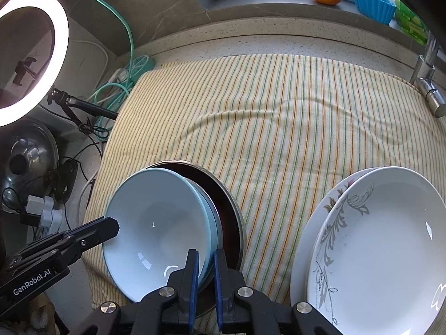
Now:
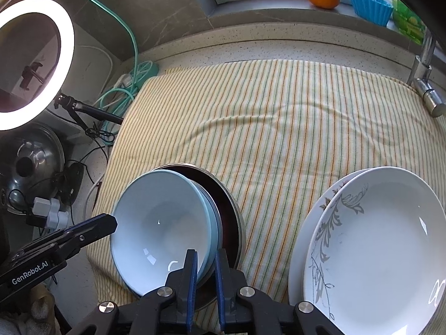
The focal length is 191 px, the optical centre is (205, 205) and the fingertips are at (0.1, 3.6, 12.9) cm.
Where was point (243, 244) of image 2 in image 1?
[243, 245]
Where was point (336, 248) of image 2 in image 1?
[340, 250]
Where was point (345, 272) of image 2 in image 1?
[349, 274]
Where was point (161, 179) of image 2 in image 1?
[157, 178]
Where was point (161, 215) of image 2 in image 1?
[157, 215]
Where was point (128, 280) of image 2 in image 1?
[121, 286]
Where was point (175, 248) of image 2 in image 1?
[171, 252]
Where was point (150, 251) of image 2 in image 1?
[145, 255]
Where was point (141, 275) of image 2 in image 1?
[136, 280]
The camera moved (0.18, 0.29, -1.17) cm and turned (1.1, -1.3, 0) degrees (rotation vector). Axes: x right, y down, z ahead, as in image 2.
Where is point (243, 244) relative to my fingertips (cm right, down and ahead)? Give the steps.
In image 1: (243, 245)
Lens distortion: small
With the camera's turn undone = (243, 245) rotated by (-1.1, 1.3, 0) degrees = (248, 249)
Parallax in x = 248 - 243 = 5 px, too small to triangulate
Depth ≈ 14.1 cm
Right of the camera ≈ 2.9 cm
Down from the camera ≈ 3.0 cm
Offset = (right, down, depth) - fingertips = (2.9, 3.0, 14.1) - (0.1, 3.6, 12.9) = (2.8, -0.6, 1.2) cm
Between the fingers? maybe
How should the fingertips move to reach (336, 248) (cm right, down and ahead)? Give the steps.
In image 1: (340, 250)
Lens distortion: too large to triangulate
Depth ≈ 13.8 cm
Right of the camera ≈ 11.8 cm
Down from the camera ≈ 3.8 cm
Offset = (right, down, depth) - fingertips = (11.8, 3.8, 13.8) - (0.1, 3.6, 12.9) = (11.7, 0.2, 0.9) cm
Between the fingers? no
